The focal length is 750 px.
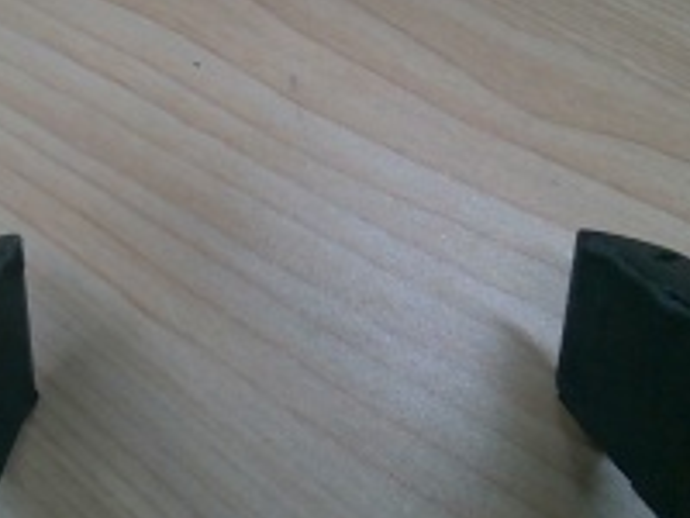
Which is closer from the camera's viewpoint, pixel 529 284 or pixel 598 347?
pixel 598 347

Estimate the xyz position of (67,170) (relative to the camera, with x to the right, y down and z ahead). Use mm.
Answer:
(-46, -14, 118)

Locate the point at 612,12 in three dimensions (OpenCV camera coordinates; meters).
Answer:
(0.050, -0.047, 0.149)

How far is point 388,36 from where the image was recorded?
0.457ft

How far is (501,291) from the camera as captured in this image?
119mm

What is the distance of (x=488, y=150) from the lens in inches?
5.13

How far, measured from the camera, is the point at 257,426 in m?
0.104

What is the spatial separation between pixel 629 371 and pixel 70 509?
69mm

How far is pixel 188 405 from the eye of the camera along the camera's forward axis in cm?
10.4

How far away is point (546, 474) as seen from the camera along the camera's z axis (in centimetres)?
10.7

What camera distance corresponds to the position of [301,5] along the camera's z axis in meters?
0.140

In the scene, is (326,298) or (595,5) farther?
(595,5)

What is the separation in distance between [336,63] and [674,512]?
88 millimetres

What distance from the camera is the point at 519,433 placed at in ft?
0.358

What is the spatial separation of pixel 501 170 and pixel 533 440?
0.145ft

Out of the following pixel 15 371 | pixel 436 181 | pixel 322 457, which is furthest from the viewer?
pixel 436 181

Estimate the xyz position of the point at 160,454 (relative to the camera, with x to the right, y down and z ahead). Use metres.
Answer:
(-0.025, 0.026, 0.100)

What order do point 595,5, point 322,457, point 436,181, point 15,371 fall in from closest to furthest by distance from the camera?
1. point 15,371
2. point 322,457
3. point 436,181
4. point 595,5

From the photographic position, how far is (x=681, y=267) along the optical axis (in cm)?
8.5

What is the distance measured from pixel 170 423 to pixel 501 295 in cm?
5.3

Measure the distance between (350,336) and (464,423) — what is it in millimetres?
20

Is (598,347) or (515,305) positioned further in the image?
(515,305)

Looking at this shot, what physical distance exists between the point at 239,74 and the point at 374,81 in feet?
0.078
